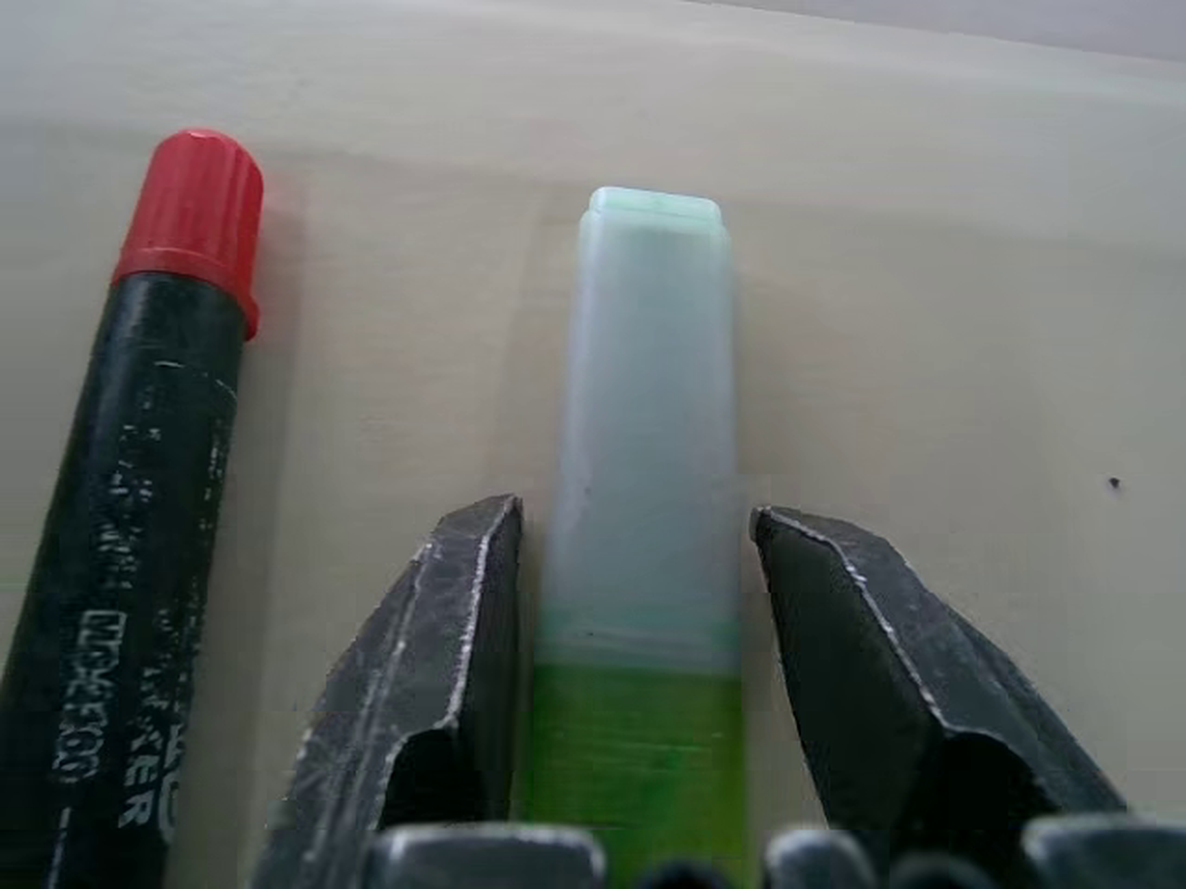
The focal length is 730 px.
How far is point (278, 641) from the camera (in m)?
0.092
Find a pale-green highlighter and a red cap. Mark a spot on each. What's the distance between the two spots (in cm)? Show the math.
Pale-green highlighter: at (640, 445), depth: about 9.7 cm
Red cap: at (191, 195), depth: about 10.6 cm
Gap in the image plane: about 7.5 cm
Depth gap = 10.6 - 9.7 = 0.9 cm
Distance = sqrt(gap in the image plane^2 + depth gap^2) = sqrt(7.5^2 + 0.9^2) = 7.6 cm
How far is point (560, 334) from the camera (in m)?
0.121
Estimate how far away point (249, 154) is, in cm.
11.9
